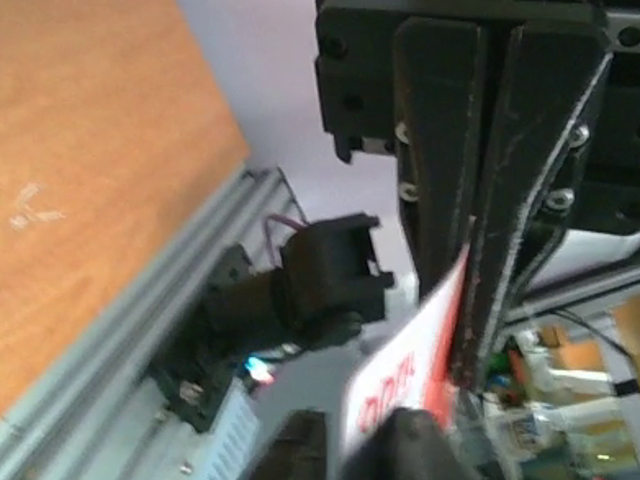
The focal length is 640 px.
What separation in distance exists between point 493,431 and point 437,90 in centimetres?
102.2

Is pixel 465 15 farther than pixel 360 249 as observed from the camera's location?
No

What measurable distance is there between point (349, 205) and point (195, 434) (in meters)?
0.41

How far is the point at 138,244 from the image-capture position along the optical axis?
1.555ft

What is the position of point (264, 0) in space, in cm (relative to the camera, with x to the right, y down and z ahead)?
(-6.1, -26.4, 70.1)

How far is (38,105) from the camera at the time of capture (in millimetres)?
418

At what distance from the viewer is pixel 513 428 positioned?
103.5cm

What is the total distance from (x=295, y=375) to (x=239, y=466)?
130 millimetres

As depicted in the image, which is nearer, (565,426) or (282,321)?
(282,321)

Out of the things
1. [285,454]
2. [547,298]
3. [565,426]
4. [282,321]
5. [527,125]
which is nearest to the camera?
[285,454]

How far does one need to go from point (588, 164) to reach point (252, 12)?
599mm

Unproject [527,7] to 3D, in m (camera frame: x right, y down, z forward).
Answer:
(0.048, -0.054, 0.144)

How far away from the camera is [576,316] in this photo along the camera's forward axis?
772mm

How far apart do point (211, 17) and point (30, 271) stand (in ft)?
1.44

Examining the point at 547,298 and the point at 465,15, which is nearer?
the point at 465,15

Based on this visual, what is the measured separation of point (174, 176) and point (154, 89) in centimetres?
8.3

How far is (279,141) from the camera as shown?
0.77m

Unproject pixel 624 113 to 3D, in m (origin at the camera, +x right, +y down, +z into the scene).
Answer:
(0.081, -0.034, 0.165)

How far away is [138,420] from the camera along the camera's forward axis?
40.8cm

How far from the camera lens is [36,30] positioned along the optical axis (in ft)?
1.45

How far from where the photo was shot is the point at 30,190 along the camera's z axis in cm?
38.7

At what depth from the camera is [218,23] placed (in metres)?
0.72

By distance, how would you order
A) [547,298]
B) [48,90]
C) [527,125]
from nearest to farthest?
1. [527,125]
2. [48,90]
3. [547,298]
